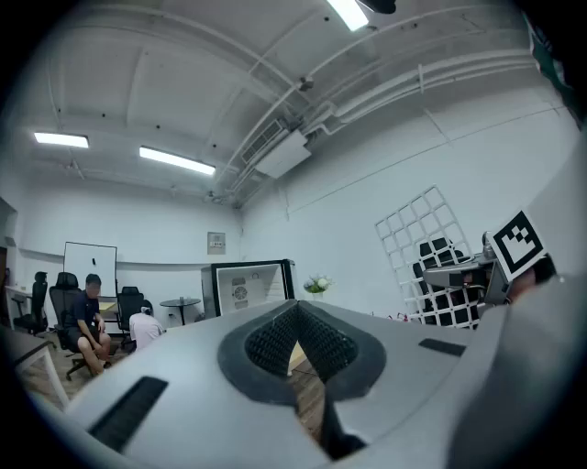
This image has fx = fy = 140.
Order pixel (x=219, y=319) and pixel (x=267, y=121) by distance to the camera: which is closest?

pixel (x=219, y=319)

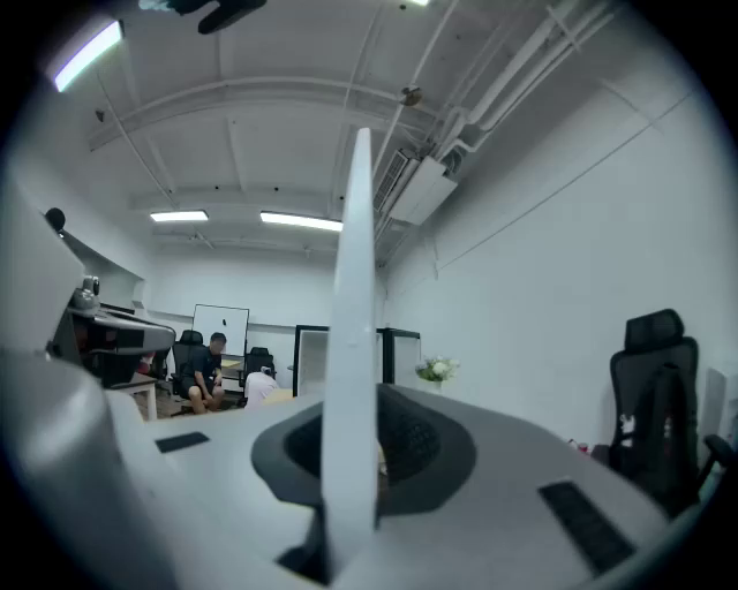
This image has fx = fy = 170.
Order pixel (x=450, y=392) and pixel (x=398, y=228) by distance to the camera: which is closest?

pixel (x=450, y=392)

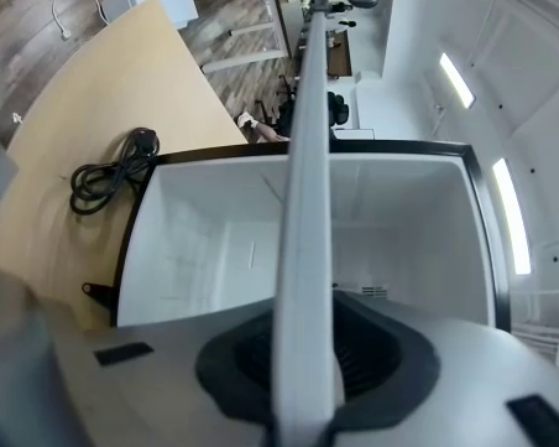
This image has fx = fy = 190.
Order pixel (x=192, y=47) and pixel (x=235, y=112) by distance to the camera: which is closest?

pixel (x=192, y=47)

